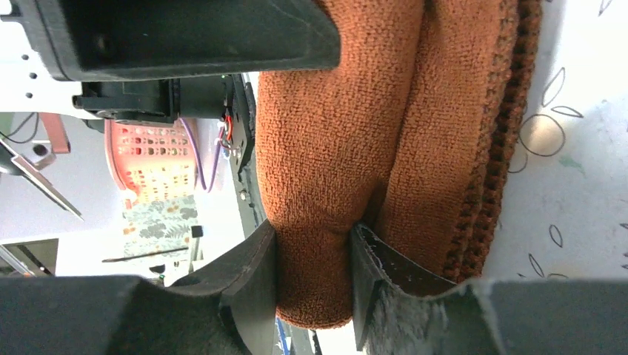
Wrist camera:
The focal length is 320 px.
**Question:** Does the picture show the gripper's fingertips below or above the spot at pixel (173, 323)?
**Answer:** Above

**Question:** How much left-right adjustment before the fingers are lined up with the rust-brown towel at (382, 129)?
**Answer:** Right 0.9 inches

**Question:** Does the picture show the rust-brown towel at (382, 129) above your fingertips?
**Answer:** Yes

